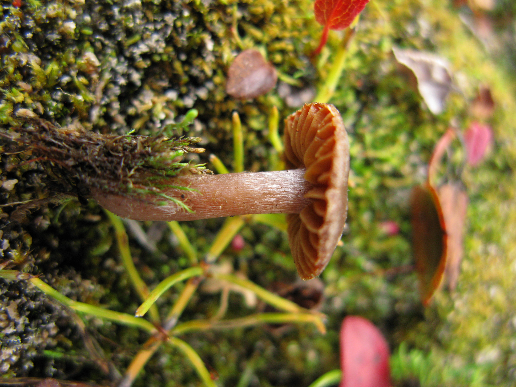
- From where the camera sits, does the green shoot near [250, 322] lie nearer than the brown mushroom cap near [328, 179]? Reply YES or NO.
- NO
- Tell me the distance between the tiny green sprout near [181, 124] and the green shoot near [250, 322]. In cm, please. A rough figure will do.
- roughly 4 cm
- Distance from the mushroom near [270, 190] to the brown mushroom cap near [328, 179] (cm)? A rough figure will do.
- roughly 1 cm
- i need the depth for the tiny green sprout near [181, 124]
In cm, please. A rough figure will do.
- roughly 5 cm
- If you stretched a string from the surface at [374, 23] straight to the surface at [95, 95], how long would it be (cm)? A rough figure will do.
- roughly 5 cm
- Please report the distance between the lens and the mushroom near [270, 190]. In cm, please. A rough figure will do.
- roughly 5 cm
- Is the surface at [114, 253] at less than 4 cm from the camera? Reply YES or NO.
- NO
